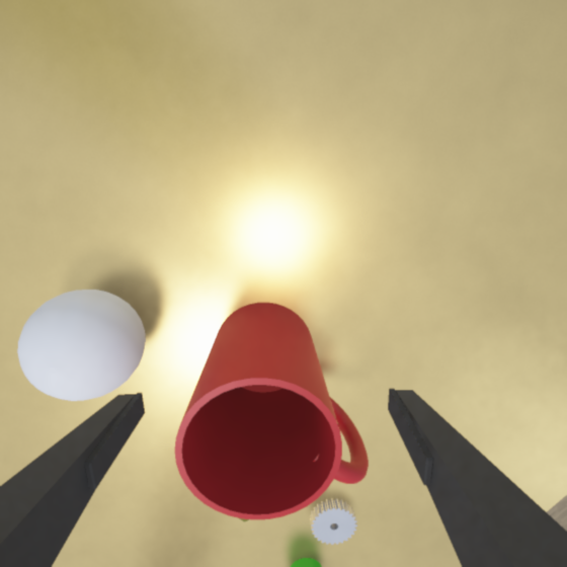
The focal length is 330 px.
Tell me whether the mug at pixel 264,425 is closer to the camera than the ball at pixel 81,344. Nope
If I'm looking through this camera, how far away is the gear at pixel 333,521 (meters)? Leave out the unit. 0.274
Determine the distance from the mug at pixel 264,425 to the spot at pixel 464,414. (Unit: meters) Leave out the unit. 0.165
